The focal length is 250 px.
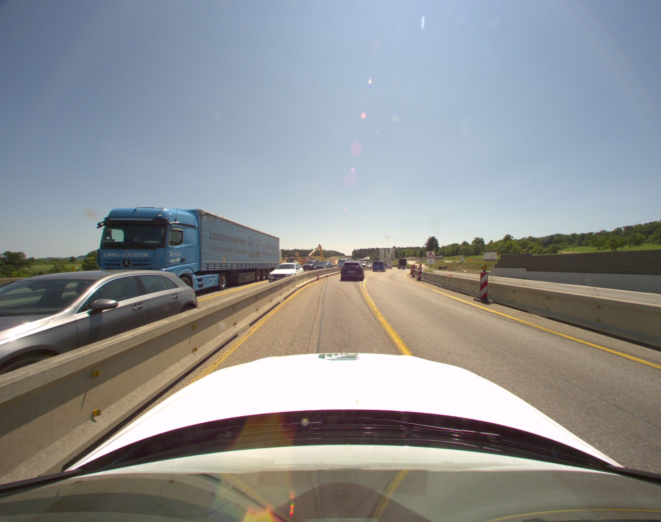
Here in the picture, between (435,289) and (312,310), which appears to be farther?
(435,289)

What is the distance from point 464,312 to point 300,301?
18.3 ft

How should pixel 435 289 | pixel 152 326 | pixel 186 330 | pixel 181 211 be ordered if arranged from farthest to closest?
pixel 435 289
pixel 181 211
pixel 186 330
pixel 152 326

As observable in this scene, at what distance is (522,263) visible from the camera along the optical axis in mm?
50570

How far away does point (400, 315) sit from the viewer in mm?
7112

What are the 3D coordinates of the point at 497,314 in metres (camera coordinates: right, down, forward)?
(4.88, 1.63, 7.42)

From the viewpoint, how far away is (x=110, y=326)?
130 inches

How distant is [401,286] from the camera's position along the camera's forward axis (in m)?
15.7

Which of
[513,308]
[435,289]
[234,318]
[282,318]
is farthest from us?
[435,289]

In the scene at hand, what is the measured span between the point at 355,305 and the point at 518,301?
5608 mm

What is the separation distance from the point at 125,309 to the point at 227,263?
11.1 m

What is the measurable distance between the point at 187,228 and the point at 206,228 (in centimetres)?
173

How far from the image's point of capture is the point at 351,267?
18.8 m

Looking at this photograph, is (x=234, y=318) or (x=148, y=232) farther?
(x=148, y=232)

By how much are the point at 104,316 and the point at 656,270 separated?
1926 inches

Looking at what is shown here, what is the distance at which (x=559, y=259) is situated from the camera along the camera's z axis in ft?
138

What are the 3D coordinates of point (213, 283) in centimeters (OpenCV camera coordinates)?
(-634, 124, 1283)

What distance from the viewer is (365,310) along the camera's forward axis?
25.1 feet

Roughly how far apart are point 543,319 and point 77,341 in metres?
9.61

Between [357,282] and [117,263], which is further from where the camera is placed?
[357,282]

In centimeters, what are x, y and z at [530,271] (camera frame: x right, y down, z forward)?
(3797, 237, 4818)

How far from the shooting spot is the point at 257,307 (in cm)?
668

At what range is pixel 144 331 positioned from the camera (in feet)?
8.73
